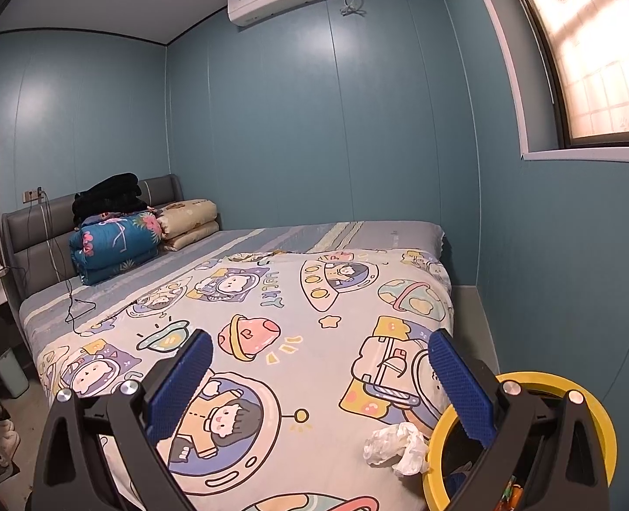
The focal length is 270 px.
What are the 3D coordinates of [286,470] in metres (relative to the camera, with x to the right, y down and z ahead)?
(-0.035, 0.255, 0.241)

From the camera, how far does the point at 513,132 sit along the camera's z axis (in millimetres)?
716

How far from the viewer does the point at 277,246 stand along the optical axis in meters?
1.48

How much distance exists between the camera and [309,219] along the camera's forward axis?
77.19 inches

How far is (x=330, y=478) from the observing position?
22.6cm

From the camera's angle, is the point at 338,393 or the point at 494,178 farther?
the point at 494,178

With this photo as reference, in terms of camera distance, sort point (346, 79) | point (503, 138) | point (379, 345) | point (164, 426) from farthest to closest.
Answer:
point (346, 79), point (503, 138), point (379, 345), point (164, 426)

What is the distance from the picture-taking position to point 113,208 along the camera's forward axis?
1358 mm

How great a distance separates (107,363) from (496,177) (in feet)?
5.32

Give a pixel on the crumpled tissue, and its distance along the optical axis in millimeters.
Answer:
(394, 448), 237 millimeters

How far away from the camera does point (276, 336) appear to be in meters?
0.56

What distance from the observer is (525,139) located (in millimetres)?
629

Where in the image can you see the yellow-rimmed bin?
(601,411)

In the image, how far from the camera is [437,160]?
147.8 cm

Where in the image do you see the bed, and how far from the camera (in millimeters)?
(278, 320), 626 millimeters

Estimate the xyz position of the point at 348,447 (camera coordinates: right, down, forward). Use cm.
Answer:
(4.0, 23.5, 26.5)

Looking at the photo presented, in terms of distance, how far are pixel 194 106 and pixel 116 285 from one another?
71.14 inches

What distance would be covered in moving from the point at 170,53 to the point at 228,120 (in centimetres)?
137.4

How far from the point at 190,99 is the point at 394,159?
198.3 centimetres

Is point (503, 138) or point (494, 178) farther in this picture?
point (494, 178)
